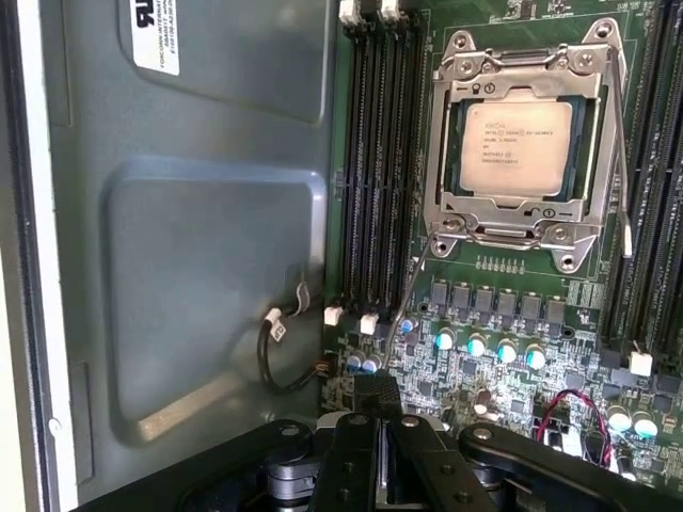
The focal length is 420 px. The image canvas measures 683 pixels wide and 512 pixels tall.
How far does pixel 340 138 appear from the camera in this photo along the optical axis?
8.56 inches

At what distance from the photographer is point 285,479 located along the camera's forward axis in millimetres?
103

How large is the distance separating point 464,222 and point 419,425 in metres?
0.11

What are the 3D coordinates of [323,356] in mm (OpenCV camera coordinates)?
(-11, 55, 243)

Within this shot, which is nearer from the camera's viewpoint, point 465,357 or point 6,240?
point 6,240

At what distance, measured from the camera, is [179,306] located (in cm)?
14.8

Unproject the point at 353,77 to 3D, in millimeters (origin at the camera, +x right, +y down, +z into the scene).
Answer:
(6, -91, 207)

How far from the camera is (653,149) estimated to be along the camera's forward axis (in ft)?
0.53

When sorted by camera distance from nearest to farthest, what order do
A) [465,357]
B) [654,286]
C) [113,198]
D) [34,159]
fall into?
[34,159]
[113,198]
[654,286]
[465,357]

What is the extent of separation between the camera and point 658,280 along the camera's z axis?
169 mm

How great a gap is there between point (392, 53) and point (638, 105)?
0.10 metres

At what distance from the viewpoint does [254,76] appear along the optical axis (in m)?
0.16

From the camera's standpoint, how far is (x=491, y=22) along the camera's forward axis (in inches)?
7.15

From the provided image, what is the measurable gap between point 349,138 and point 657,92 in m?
0.13

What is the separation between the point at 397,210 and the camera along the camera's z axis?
0.691ft

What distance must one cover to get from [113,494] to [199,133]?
10.7 centimetres

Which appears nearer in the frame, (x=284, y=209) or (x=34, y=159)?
(x=34, y=159)

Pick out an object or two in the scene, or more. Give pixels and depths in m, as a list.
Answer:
- green board (502, 353): 0.193 m
- grey sheet-metal case wall (193, 268): 0.152 m
- cover (511, 221): 0.185 m
- cpu (514, 132): 0.177 m
